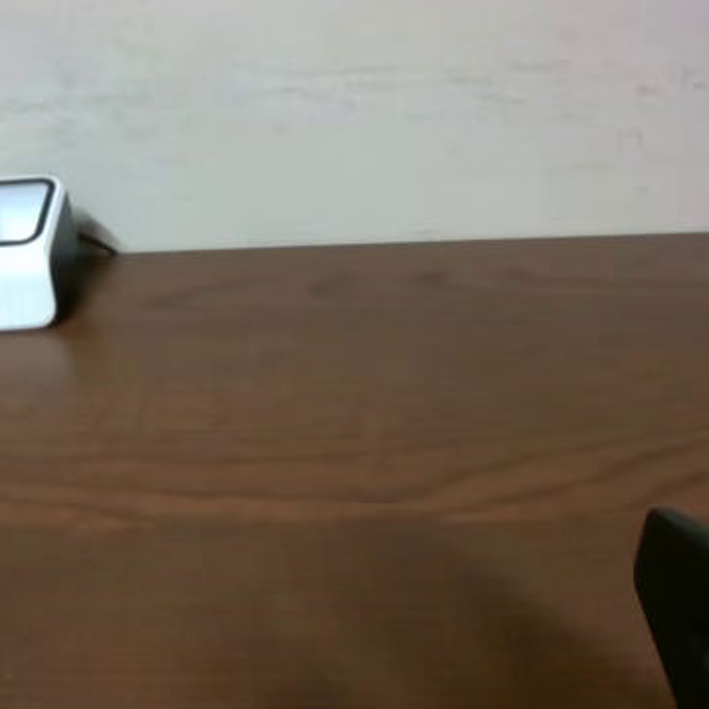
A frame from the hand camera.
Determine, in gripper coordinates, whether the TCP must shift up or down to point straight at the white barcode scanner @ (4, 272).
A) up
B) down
B
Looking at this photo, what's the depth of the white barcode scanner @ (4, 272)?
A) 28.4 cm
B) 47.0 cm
B
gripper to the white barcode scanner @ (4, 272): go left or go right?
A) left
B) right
A
